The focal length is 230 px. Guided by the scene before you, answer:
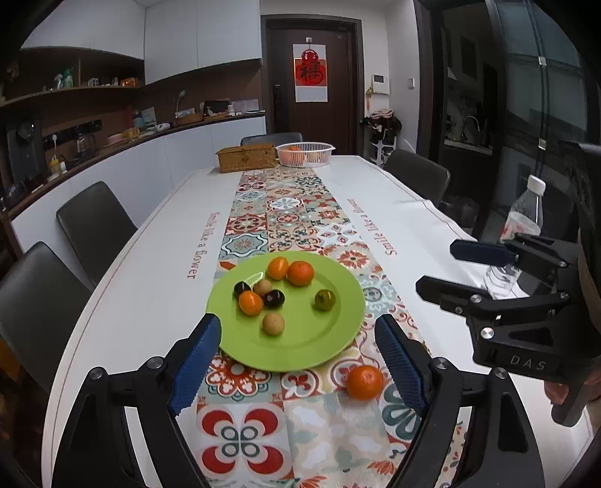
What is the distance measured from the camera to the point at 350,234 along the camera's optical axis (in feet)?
1.57

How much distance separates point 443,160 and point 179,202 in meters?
2.05

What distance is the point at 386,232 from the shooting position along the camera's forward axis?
1.581 ft

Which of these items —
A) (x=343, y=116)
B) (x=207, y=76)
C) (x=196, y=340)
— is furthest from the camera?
(x=343, y=116)

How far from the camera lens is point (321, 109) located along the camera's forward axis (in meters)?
2.02

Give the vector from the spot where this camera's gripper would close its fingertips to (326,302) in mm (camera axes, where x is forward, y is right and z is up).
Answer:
(169, 38, -28)

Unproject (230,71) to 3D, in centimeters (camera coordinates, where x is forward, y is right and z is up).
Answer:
(151.6, -60.3, 164.3)

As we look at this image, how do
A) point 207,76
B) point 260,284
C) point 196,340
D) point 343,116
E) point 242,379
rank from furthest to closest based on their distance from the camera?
point 343,116 → point 207,76 → point 260,284 → point 242,379 → point 196,340

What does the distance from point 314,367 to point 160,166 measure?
73.53 inches

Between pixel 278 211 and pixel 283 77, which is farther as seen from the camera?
pixel 283 77

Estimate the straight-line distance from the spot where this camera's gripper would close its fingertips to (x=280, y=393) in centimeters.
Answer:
14.9

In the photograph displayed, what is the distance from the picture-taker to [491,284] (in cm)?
28.2

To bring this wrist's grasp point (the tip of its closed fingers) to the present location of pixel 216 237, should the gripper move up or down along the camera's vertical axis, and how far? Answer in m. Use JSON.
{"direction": "up", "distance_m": 0.075}

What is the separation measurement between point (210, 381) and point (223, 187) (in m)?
0.71

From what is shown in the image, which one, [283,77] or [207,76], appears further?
[283,77]

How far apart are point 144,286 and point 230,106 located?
191.9 centimetres

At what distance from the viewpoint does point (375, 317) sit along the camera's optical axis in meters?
0.30

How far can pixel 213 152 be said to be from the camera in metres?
1.71

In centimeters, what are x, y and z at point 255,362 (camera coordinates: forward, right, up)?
(23.4, -4.7, -11.9)

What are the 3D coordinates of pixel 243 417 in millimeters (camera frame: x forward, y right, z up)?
(195, -58, -172)

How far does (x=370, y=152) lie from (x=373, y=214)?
1860mm

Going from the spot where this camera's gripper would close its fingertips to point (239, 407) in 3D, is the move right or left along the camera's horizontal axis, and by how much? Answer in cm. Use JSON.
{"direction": "left", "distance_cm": 6.3}

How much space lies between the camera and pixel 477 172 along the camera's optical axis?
1.77 metres

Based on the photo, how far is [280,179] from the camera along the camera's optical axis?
2.634 ft

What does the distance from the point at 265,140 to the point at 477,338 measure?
1.31 meters

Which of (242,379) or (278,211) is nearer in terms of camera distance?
(242,379)

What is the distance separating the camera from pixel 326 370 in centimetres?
24.1
